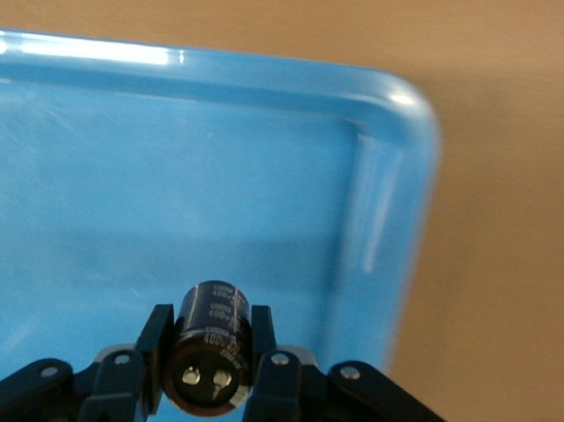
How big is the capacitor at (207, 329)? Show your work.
True span ≈ 5.0 cm
Opposite edges: (207, 281), (207, 416)
Span in pixels = 416 − 281 = 135 px
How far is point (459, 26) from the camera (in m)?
0.20
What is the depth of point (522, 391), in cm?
25.3
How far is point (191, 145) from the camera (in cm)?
21.7
